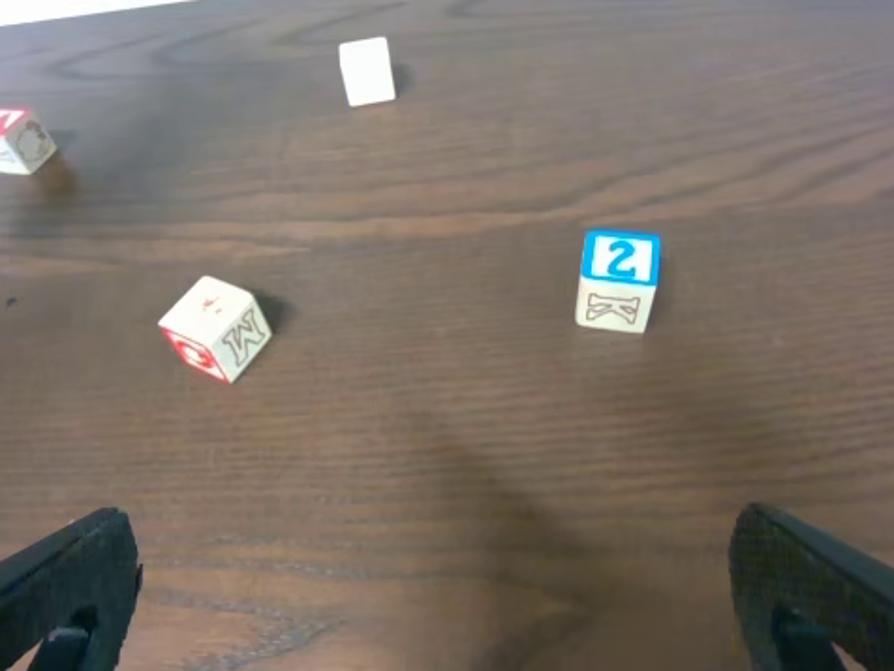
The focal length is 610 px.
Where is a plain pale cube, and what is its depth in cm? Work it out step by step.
Pixel: (365, 61)
Endpoints: (361, 40), (372, 101)
Size in the image = √((372 - 361)² + (101 - 40)²) = 62 px
Physical size ≈ 3.7 cm
Distance = focal length · physical size / size in the image = 610 · 3.7 / 62 = 36.4 cm
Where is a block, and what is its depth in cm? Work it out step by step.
Pixel: (620, 264)
Endpoints: (612, 330), (624, 231)
Size in the image = √((624 - 612)² + (330 - 231)²) = 100 px
Physical size ≈ 4.1 cm
Distance = focal length · physical size / size in the image = 610 · 4.1 / 100 = 25.0 cm
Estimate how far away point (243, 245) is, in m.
0.326
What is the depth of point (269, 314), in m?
0.292
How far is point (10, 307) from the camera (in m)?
0.318
